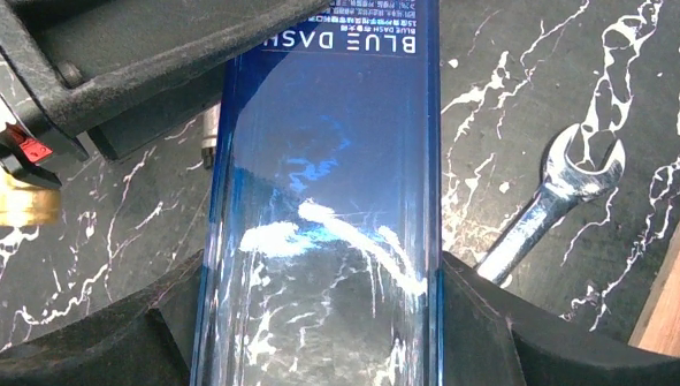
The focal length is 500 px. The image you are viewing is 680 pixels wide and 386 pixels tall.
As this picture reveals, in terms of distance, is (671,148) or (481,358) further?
(671,148)

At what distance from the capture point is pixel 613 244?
0.321 metres

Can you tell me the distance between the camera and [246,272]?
12.0cm

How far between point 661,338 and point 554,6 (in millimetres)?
221

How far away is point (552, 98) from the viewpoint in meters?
0.332

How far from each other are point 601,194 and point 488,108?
0.089 m

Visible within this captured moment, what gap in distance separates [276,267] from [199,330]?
2.3 cm

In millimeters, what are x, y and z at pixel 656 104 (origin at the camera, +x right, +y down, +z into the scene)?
(205, -57, 324)

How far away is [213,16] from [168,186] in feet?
0.866

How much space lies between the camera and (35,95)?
0.306 ft

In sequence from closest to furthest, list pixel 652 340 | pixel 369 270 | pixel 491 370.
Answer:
pixel 491 370
pixel 369 270
pixel 652 340

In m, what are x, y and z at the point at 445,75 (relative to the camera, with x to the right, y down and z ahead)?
(0.072, -0.080, 0.342)

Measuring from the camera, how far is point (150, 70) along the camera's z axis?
0.106 m

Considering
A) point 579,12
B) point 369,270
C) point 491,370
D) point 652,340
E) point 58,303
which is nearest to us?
point 491,370

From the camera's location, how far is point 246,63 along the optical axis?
13.3 centimetres

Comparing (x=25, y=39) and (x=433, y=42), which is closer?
(x=25, y=39)

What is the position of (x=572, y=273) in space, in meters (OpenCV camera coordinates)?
(0.150, 0.052, 0.323)

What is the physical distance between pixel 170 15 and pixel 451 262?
90 millimetres

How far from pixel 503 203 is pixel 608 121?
0.281 ft

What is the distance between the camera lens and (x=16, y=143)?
0.355ft

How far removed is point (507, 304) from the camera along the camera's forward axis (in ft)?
0.319

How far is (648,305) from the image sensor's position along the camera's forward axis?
312 millimetres

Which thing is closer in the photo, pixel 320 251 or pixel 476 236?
pixel 320 251
